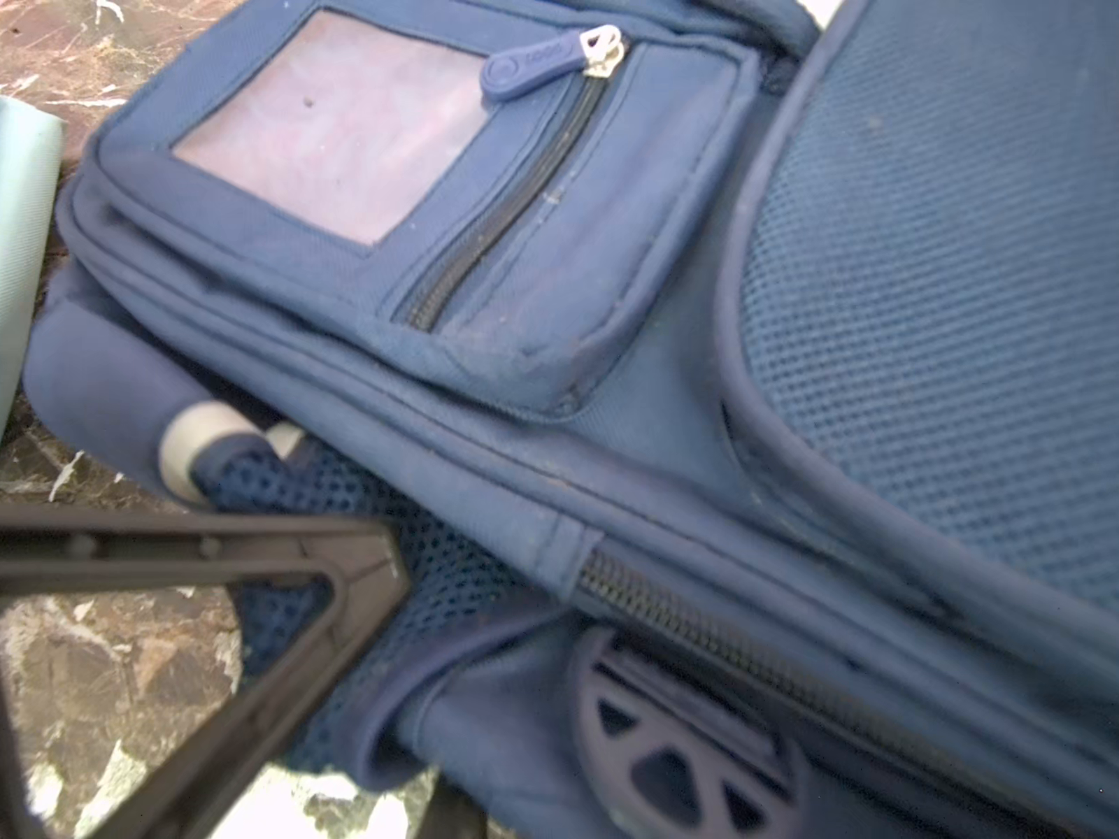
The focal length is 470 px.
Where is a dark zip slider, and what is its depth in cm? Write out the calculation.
Position in the image: (523, 68)
Edge pixels: (481, 80), (624, 46)
Apparent span = sqrt((624 - 481)^2 + (80 - 46)^2) = 147 px
Real span ≈ 4.2 cm
Distance = focal length * real span / apparent span = 470 * 4.2 / 147 = 13.4 cm
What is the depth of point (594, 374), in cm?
8.8
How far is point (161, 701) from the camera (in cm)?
14.4
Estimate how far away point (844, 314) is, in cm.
8.5
